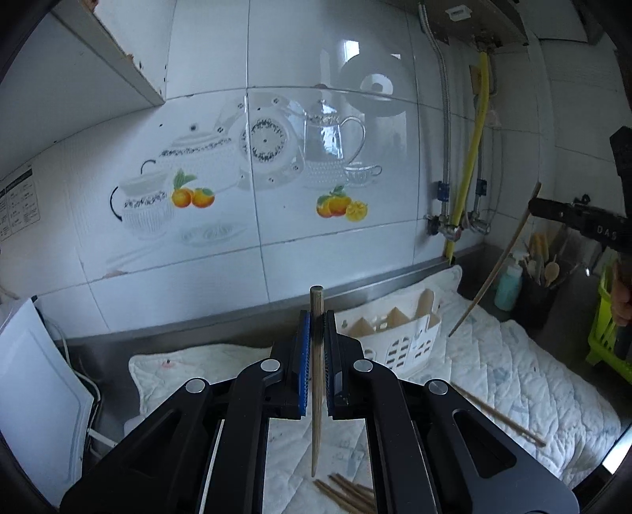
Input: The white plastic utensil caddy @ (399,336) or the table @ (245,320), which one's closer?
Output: The nearer one is the white plastic utensil caddy.
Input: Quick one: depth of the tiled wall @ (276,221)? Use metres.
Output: Maybe 0.377 m.
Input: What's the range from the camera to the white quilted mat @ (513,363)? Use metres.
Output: Around 0.334 m.
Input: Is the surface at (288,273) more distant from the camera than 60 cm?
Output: No
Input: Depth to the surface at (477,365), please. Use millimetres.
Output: Looks like 360 mm.
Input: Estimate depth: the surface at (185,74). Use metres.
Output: 0.237 m.
